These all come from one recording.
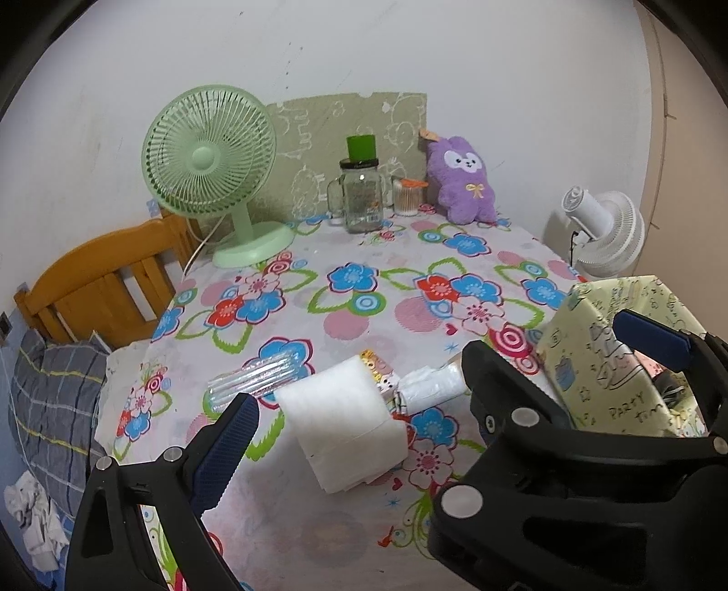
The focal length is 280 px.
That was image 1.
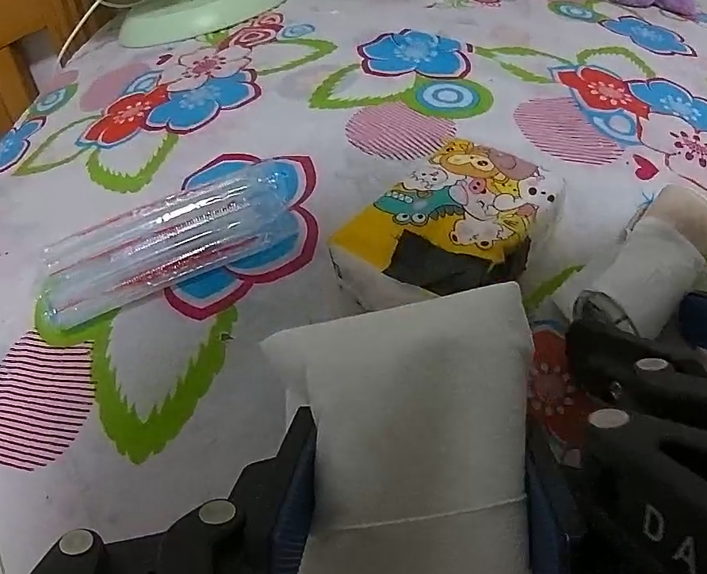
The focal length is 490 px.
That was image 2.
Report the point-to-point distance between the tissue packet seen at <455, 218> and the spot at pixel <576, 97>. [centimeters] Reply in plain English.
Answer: The vector from the tissue packet seen at <455, 218> to the spot at pixel <576, 97> has a length of 15.7 cm.
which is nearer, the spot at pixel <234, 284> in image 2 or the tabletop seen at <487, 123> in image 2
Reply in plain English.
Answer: Of the spot at pixel <234, 284> in image 2 and the tabletop seen at <487, 123> in image 2, the lower depth value goes to the spot at pixel <234, 284> in image 2.
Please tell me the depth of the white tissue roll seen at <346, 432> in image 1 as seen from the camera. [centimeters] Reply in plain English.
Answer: The picture puts the white tissue roll seen at <346, 432> in image 1 at a depth of 18.2 cm.
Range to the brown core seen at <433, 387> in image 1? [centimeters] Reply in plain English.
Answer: The distance between the lens and the brown core seen at <433, 387> in image 1 is 22.5 cm.
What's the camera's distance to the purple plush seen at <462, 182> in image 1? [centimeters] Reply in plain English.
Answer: The purple plush seen at <462, 182> in image 1 appears at a camera distance of 50.0 cm.
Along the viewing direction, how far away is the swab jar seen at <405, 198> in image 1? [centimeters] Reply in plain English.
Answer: The distance from the camera to the swab jar seen at <405, 198> in image 1 comes out to 54.9 cm.
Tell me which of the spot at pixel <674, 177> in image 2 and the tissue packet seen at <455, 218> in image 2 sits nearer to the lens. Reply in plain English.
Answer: Comparing the spot at pixel <674, 177> in image 2 and the tissue packet seen at <455, 218> in image 2, the smaller distance from the camera belongs to the tissue packet seen at <455, 218> in image 2.
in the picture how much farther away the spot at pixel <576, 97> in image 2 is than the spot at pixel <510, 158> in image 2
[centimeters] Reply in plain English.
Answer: The depth of the spot at pixel <576, 97> in image 2 exceeds that of the spot at pixel <510, 158> in image 2 by 7.4 cm.
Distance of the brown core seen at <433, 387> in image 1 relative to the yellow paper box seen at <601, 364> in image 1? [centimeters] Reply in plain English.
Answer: A string stretched from the yellow paper box seen at <601, 364> in image 1 to the brown core seen at <433, 387> in image 1 would measure 14.5 cm.
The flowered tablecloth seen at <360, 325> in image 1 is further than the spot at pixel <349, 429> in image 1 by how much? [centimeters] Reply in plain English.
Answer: Measured from the camera, the flowered tablecloth seen at <360, 325> in image 1 sits behind the spot at pixel <349, 429> in image 1 by 13.8 cm.
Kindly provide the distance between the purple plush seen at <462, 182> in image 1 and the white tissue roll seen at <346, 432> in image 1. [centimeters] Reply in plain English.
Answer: The purple plush seen at <462, 182> in image 1 and the white tissue roll seen at <346, 432> in image 1 are 52.0 cm apart.
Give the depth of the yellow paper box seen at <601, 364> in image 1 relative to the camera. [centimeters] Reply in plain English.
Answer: The z-distance from the camera to the yellow paper box seen at <601, 364> in image 1 is 15.9 cm.
